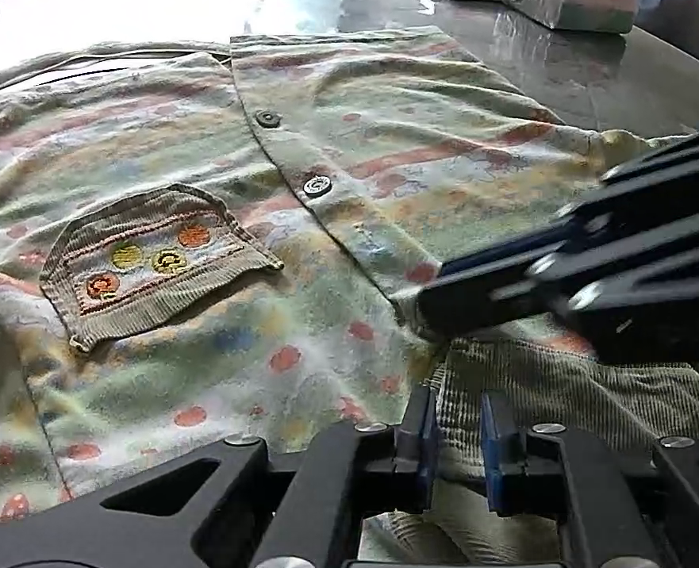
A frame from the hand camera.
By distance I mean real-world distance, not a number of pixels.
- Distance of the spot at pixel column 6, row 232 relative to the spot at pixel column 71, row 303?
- approx. 2.3 inches
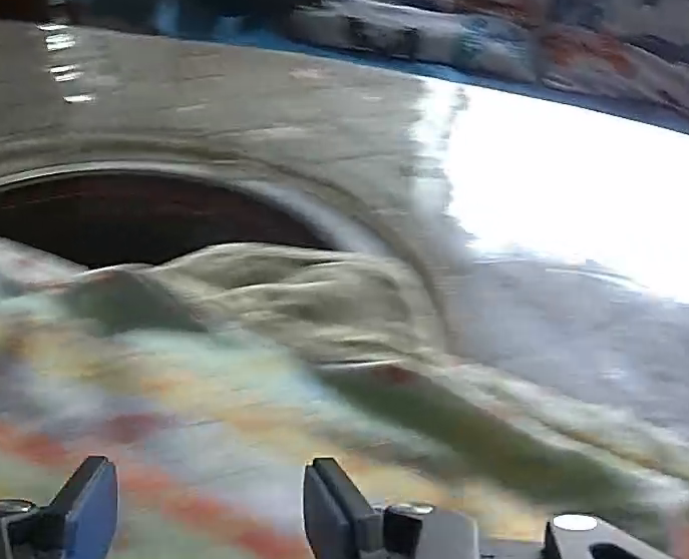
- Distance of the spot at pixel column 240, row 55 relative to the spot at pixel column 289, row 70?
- approx. 2.0 inches
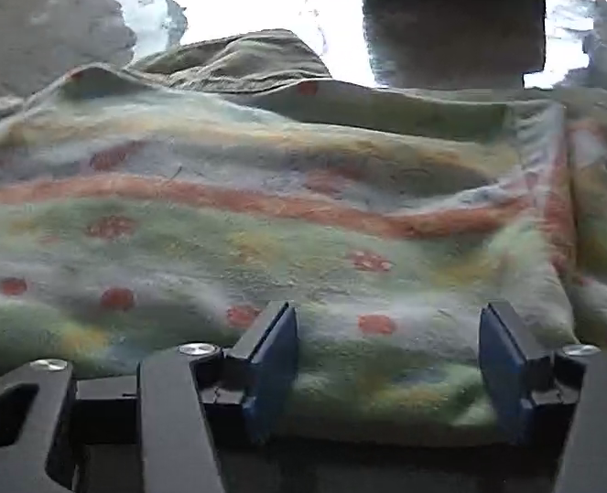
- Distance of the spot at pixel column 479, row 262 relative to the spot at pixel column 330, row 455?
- approx. 2.7 inches
